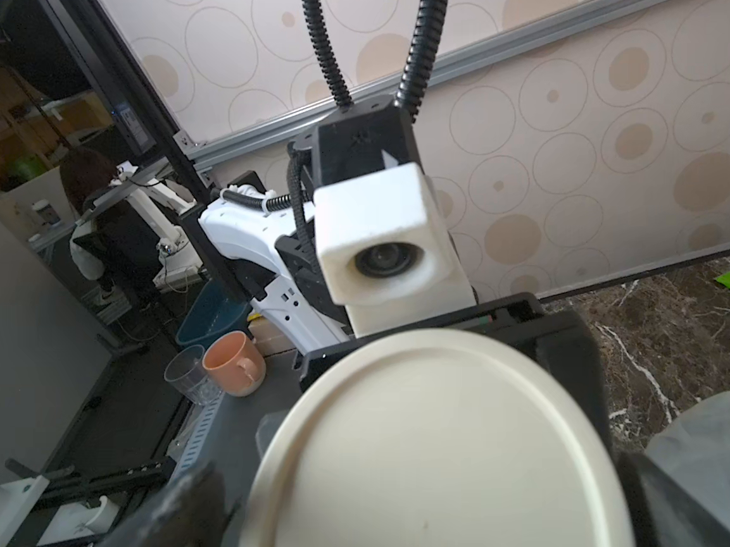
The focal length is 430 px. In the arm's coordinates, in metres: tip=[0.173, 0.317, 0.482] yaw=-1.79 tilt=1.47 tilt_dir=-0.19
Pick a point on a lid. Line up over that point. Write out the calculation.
Lid: pixel (439, 485)
Spot straight below the gripper: (421, 480)
Offset right in the picture ~ 0.008 m
Offset up in the picture ~ -0.007 m
Picture right, in the arm's axes = (cos(yaw), sin(yaw)) = (cos(-1.79), sin(-1.79)) = (-0.217, -0.976)
Picture up, in the arm's axes = (-sin(yaw), cos(yaw)) = (0.976, -0.217)
Move = offset right * picture right + offset up * picture up = 0.008 * (-0.217, -0.976) + (-0.007) * (0.976, -0.217) = (-0.009, -0.006) m
Goal = tip + move = (0.173, 0.317) + (-0.009, -0.006) = (0.164, 0.311) m
Distance to move = sqrt((-0.009)**2 + (-0.006)**2) = 0.011 m
Lined up to begin with (within 0.02 m)? 0.011 < 0.02, so yes
